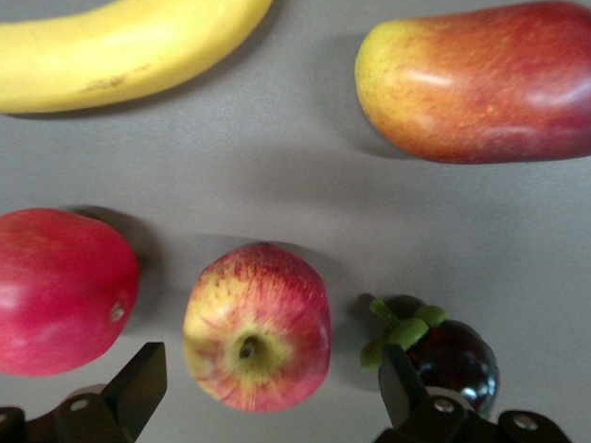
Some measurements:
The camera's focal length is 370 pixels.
The camera sees the apple at x=258, y=341 at a depth of 15.4 centimetres.
Behind the pinkish-red fruit at x=57, y=290, at a greater camera distance, sits the surface at x=171, y=344, by 7.6 centimetres.
From where the picture was taken, the surface at x=331, y=305 is about 21.5 centimetres away.
